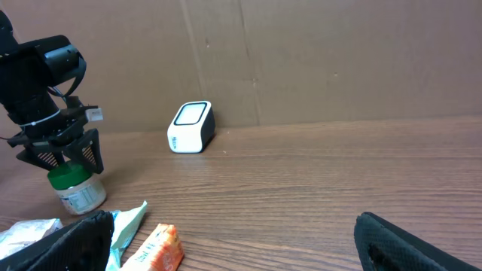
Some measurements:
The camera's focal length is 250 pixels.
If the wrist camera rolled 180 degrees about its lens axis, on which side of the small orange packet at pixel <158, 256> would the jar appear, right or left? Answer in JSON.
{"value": "right"}
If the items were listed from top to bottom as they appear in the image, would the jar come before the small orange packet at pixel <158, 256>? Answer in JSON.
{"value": "yes"}
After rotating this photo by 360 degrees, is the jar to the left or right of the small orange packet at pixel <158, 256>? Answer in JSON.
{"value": "left"}
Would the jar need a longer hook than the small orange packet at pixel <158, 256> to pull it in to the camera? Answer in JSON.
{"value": "yes"}
